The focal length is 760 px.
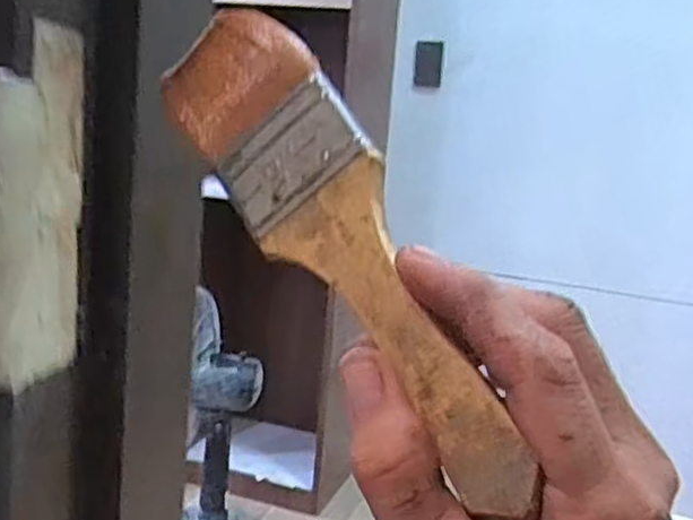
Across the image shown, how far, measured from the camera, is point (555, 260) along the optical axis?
2.389m

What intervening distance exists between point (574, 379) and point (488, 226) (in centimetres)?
227.8

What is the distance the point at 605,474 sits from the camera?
0.181m

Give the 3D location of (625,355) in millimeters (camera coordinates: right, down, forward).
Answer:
(816, 279, 2218)

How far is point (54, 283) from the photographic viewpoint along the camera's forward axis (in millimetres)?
275

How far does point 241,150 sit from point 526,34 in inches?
83.55

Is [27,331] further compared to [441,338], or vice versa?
[27,331]

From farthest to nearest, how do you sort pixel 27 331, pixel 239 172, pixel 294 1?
pixel 294 1
pixel 27 331
pixel 239 172

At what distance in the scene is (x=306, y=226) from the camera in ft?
0.720

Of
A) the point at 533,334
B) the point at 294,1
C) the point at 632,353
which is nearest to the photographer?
the point at 533,334

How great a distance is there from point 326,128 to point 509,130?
2182mm

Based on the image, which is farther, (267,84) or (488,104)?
(488,104)

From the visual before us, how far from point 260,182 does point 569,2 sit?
2.142m

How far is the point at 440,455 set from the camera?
19.6 centimetres

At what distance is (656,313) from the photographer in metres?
2.129

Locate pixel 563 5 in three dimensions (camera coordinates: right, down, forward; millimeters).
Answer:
(614, -721, 2152)

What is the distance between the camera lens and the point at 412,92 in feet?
7.568

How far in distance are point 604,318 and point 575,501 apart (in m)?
2.084

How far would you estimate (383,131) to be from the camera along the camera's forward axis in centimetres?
231.3

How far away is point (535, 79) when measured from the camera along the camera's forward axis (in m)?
2.225

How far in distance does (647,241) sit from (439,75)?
2.556ft

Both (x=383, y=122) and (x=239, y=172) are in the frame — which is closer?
(x=239, y=172)

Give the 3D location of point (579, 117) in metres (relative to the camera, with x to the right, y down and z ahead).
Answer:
(0.683, -0.420, 2.229)
